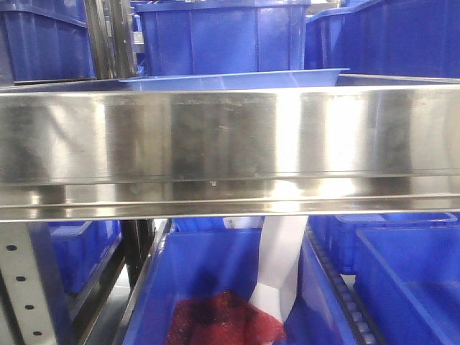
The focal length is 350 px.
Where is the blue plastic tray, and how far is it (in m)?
(314, 76), 0.501 m
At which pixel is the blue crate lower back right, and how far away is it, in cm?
(338, 231), 99.4 cm
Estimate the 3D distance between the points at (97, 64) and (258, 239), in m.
0.682
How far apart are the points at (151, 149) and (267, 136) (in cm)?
8.8
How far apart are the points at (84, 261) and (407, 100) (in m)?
0.900
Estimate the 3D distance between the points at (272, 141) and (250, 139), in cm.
1.6
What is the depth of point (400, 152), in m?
0.272
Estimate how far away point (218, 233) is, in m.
0.893
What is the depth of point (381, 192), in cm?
31.3
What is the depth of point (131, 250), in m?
1.258
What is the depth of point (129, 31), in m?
0.964
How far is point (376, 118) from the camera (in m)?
0.264
